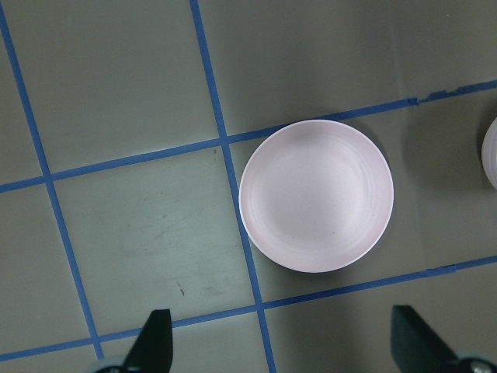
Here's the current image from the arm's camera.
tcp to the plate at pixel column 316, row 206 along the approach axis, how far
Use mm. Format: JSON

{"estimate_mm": 330}

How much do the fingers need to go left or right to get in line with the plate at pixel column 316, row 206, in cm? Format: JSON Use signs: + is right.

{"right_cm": 7.7}

